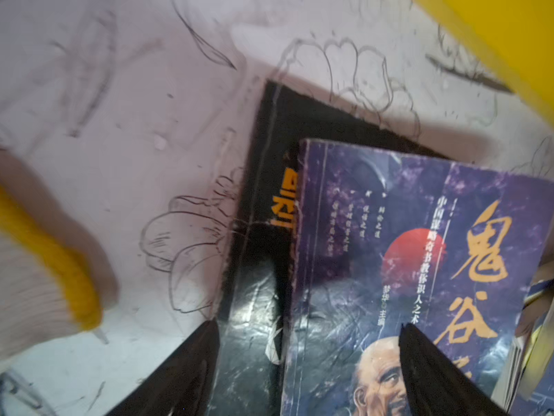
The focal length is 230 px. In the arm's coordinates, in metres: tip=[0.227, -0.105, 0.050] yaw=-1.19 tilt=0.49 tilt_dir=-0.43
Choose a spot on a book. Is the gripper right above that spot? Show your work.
Book: at (421, 234)
Where the gripper would land: (292, 314)
Gap right in the picture ≈ 0.066 m
Gap up in the picture ≈ 0.032 m
Picture right, in the arm's axes = (cos(yaw), sin(yaw)) = (cos(-1.19), sin(-1.19)) = (0.372, -0.928)
Picture up, in the arm's axes = (-sin(yaw), cos(yaw)) = (0.928, 0.372)
Move = gap right * picture right + gap up * picture up = 0.066 * (0.372, -0.928) + 0.032 * (0.928, 0.372) = (0.054, -0.049) m
Target = tip + move = (0.227, -0.105) + (0.054, -0.049) = (0.281, -0.154) m
Distance to move = sqrt(0.054^2 + (-0.049)^2) = 0.073 m
Lined up (within 0.02 m)? 0.073 >= 0.02, so no
